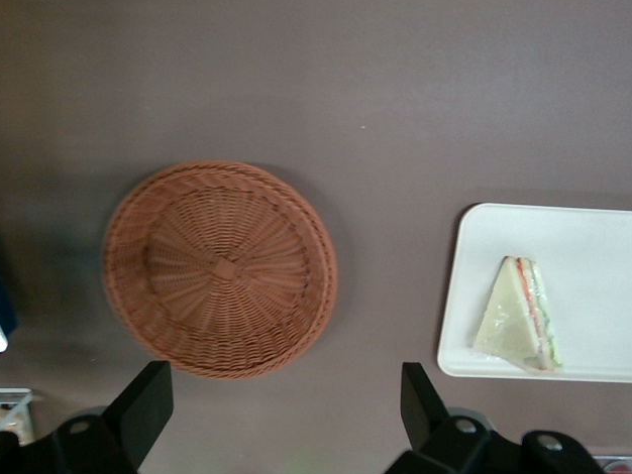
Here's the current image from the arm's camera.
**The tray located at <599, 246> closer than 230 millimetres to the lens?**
Nope.

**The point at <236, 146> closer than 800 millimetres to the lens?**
Yep.

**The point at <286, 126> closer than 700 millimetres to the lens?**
Yep.

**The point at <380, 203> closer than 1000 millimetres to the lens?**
Yep.

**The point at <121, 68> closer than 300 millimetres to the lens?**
Nope.

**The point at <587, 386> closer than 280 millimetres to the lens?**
Nope.

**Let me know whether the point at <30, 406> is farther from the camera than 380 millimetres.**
Yep.

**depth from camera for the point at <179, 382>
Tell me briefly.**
From the viewpoint of this photo, the point at <179, 382> is 593 millimetres away.

